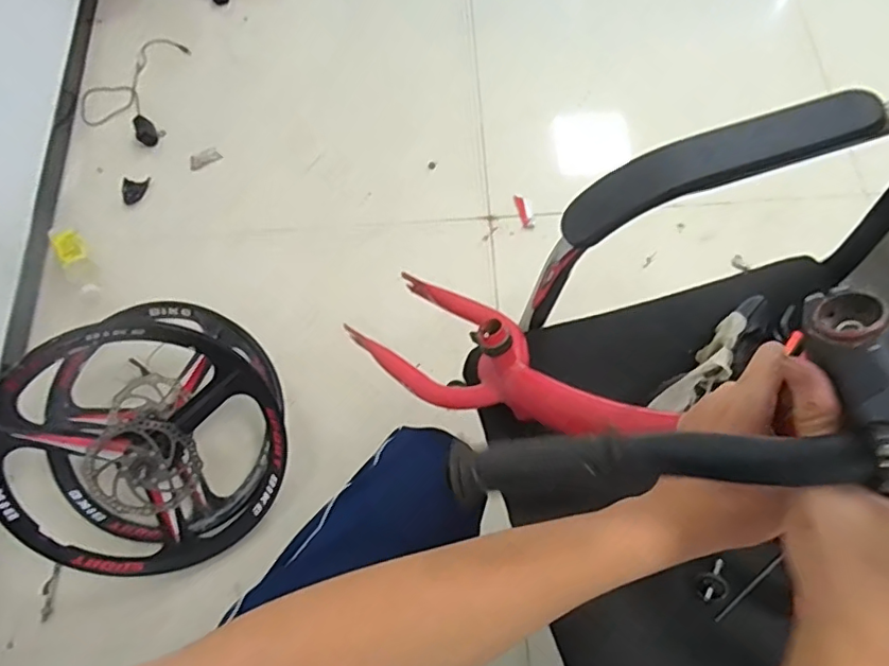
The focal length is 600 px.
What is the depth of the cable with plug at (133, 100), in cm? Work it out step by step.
Endpoints: (178, 41), (140, 145)
Real size ~ 25.5 cm
Size in the image = sqrt((178 - 140)**2 + (145 - 41)**2) = 111 px
Distance from the camera = focal length * real size / size in the image = 600 * 25.5 / 111 = 137.8 cm
